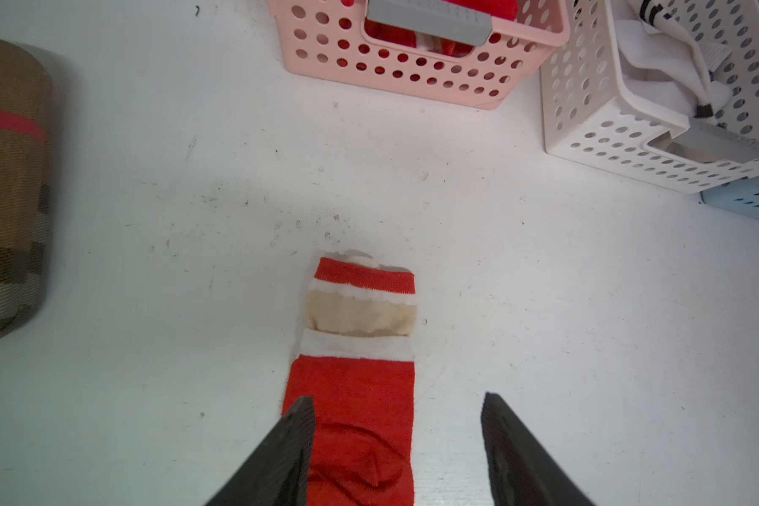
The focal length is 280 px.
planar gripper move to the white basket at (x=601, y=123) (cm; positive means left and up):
(-16, 7)
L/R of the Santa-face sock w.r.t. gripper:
left
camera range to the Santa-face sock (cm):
18
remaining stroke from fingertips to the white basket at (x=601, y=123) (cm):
19
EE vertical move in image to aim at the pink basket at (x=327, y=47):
up
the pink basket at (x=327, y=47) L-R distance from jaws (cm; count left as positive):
5
